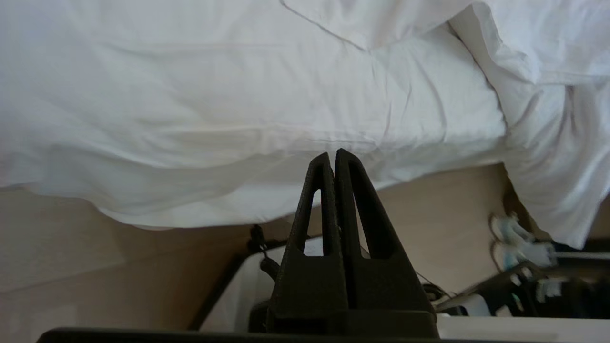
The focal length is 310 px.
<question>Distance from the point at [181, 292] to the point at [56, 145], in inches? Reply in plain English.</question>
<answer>Roughly 22.9 inches in a straight line.</answer>
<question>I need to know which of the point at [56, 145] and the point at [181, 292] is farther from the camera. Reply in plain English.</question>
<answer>The point at [181, 292] is the more distant one.</answer>
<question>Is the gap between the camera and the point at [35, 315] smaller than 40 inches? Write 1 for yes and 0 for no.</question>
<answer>1</answer>
